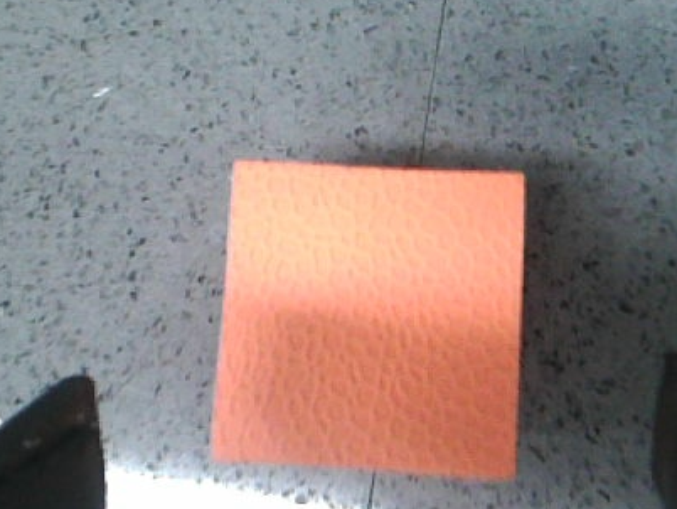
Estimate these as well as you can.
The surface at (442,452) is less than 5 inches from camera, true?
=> no
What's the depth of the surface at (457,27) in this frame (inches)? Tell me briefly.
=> It's roughly 9.2 inches from the lens.
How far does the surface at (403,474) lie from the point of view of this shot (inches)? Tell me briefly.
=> Its depth is about 8.8 inches.
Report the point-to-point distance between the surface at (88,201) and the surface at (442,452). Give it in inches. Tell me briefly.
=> Best guess: 5.2 inches.
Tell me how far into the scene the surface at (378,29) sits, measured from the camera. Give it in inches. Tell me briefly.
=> It's 9.3 inches away.
